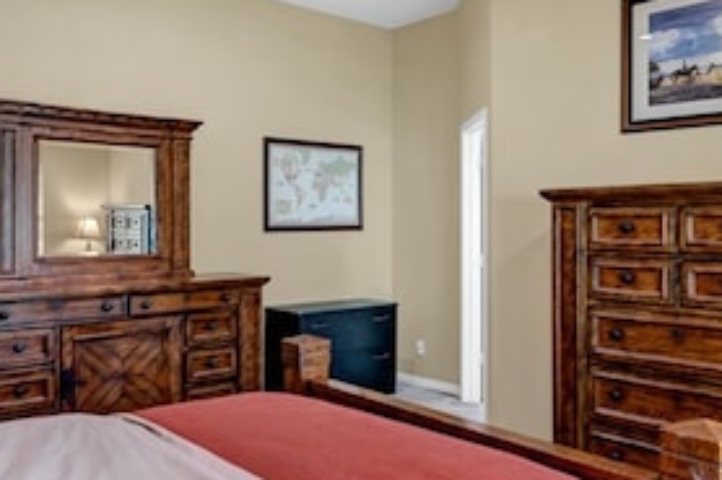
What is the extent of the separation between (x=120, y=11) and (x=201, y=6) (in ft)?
1.85

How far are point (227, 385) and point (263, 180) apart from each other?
152cm

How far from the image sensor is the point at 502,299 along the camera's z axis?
4.23 metres

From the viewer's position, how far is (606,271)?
10.3 ft

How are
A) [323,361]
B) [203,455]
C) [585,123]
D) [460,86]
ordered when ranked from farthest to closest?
[460,86], [585,123], [323,361], [203,455]

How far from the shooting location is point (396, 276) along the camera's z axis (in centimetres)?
595

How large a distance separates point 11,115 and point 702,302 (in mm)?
3664

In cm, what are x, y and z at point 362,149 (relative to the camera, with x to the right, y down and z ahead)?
(3, -74, 575)

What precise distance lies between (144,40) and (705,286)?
362 centimetres

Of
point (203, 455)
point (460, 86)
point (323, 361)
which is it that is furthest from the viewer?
point (460, 86)

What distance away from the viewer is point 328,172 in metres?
5.55

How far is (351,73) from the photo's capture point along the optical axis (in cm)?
567

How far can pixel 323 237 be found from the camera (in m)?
5.55

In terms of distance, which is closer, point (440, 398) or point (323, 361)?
point (323, 361)

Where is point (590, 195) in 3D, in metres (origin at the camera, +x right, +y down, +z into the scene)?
(1.05, -0.20, 3.17)

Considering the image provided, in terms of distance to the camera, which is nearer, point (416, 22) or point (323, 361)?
point (323, 361)

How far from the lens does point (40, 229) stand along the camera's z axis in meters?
4.22

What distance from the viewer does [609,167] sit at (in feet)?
12.2

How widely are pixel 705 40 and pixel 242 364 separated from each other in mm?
3170

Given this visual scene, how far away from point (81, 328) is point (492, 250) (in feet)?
7.70

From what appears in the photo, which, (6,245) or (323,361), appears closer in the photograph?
(323,361)

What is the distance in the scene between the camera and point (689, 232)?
2852 mm

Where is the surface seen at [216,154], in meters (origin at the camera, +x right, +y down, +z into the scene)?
(-0.97, -0.59, 4.96)
